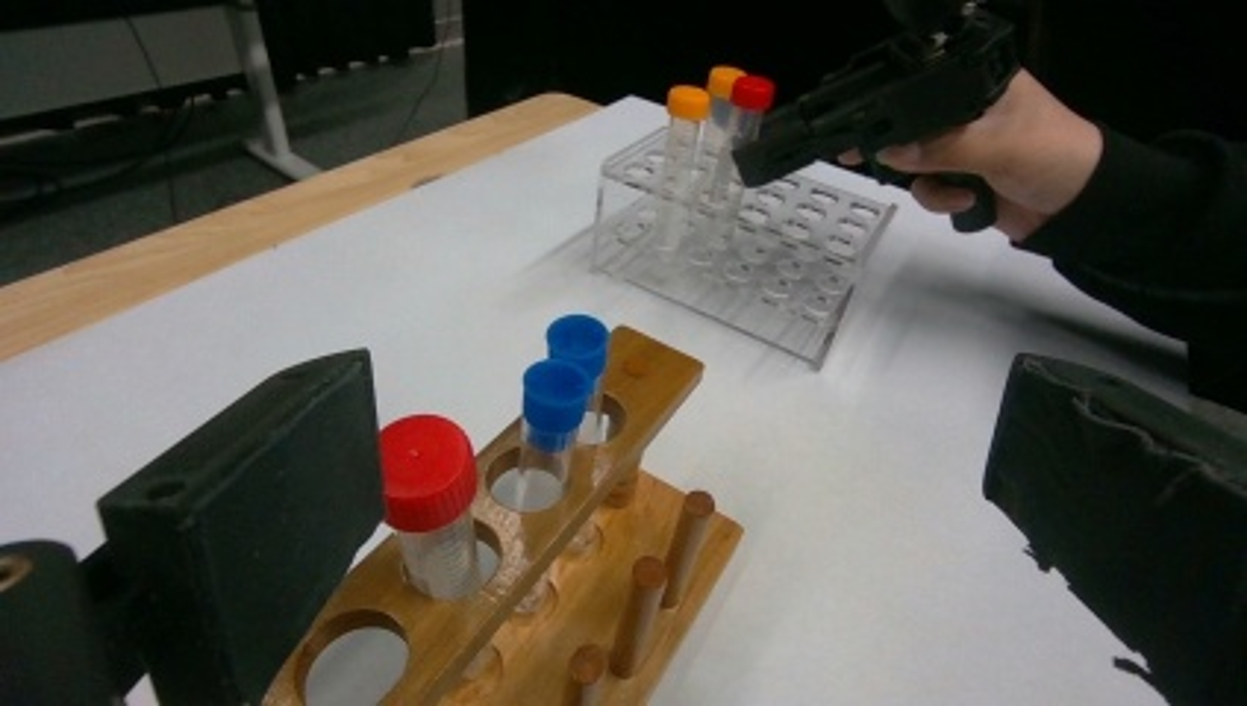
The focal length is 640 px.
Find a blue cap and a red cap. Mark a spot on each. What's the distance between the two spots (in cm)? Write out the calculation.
Blue cap: at (577, 336), depth ≈ 16.9 cm
Red cap: at (427, 448), depth ≈ 12.2 cm
Difference across the image ≈ 3.4 cm
Depth difference = 16.9 - 12.2 = 4.7 cm
Distance = √(difference across the image² + depth difference²) = √(3.4² + 4.7²) = 5.8 cm
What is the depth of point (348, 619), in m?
0.143
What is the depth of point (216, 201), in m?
1.555
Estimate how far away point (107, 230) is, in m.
1.423
